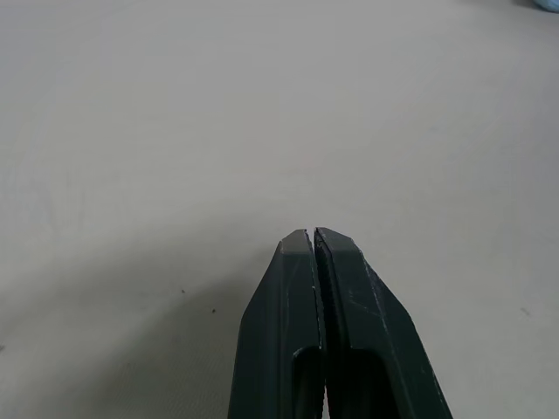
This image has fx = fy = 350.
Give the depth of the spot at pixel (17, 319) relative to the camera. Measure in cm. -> 10.5 cm.
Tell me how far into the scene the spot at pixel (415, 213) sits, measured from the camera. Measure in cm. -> 13.1 cm.
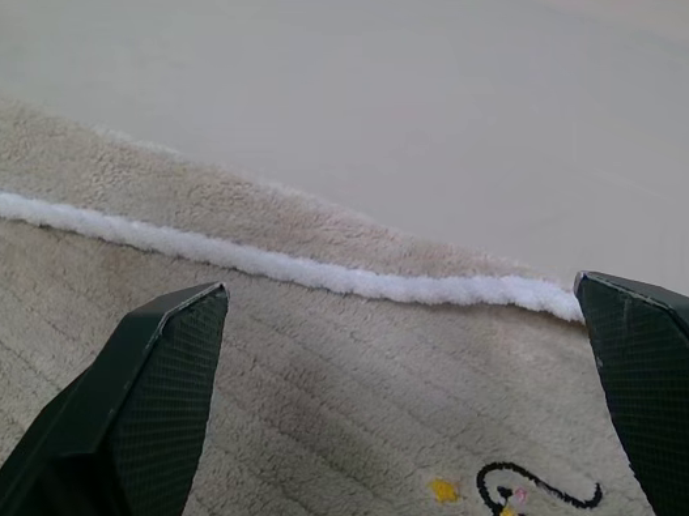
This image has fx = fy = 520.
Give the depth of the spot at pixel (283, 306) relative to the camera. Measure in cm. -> 16.0 cm.
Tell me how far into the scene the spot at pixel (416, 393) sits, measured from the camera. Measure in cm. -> 14.0 cm.
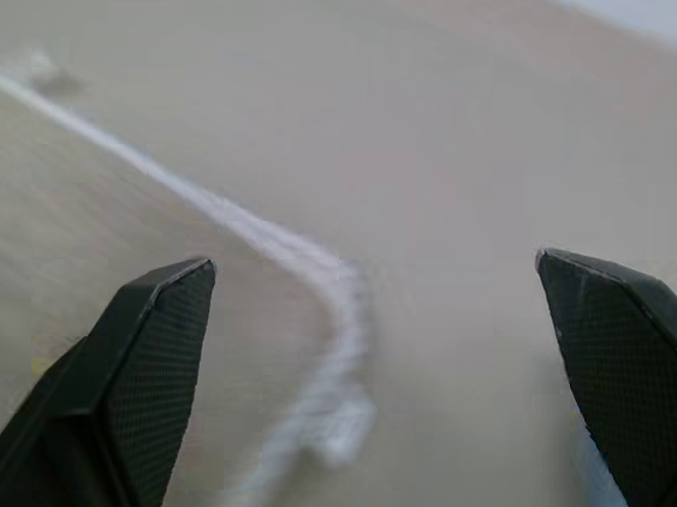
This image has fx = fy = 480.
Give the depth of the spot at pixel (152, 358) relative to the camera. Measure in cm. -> 7.0 cm.
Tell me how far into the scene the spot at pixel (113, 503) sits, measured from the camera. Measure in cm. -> 6.4 cm.
